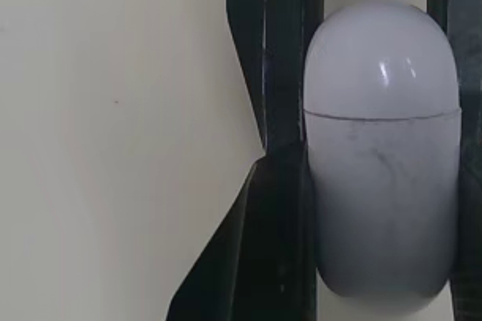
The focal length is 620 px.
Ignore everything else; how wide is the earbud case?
2.0 centimeters
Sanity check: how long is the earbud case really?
4.1 centimeters
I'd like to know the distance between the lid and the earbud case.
1.7 centimeters
